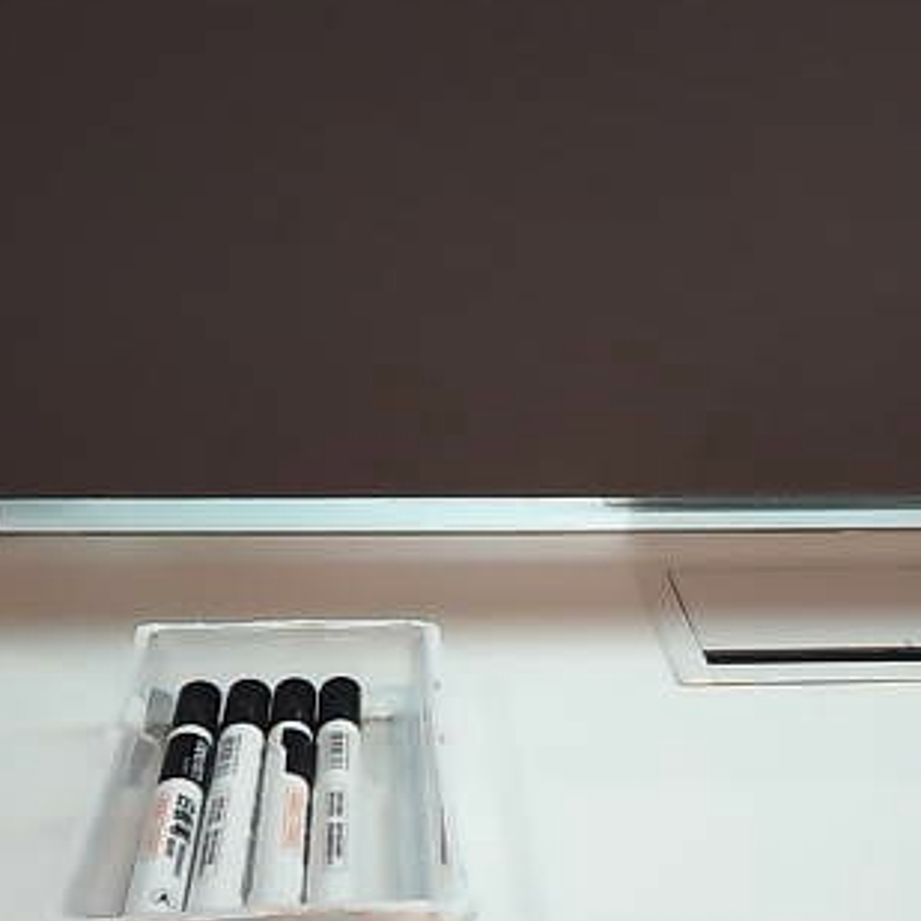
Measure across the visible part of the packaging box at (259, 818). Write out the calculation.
Actual size ≈ 11.3 cm
Edge pixels: (93, 818), (448, 818)
Apparent size = 448 − 93 = 355 px
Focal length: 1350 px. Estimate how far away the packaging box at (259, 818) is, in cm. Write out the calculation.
Distance = focal length × actual size ÷ apparent size = 1350 × 11.3 ÷ 355 = 43.0 cm
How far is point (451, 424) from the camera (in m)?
0.598
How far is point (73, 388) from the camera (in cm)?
57.7
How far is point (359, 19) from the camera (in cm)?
51.1
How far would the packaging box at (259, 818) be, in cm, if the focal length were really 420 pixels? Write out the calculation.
Distance = focal length × actual size ÷ apparent size = 420 × 11.3 ÷ 355 = 13.4 cm
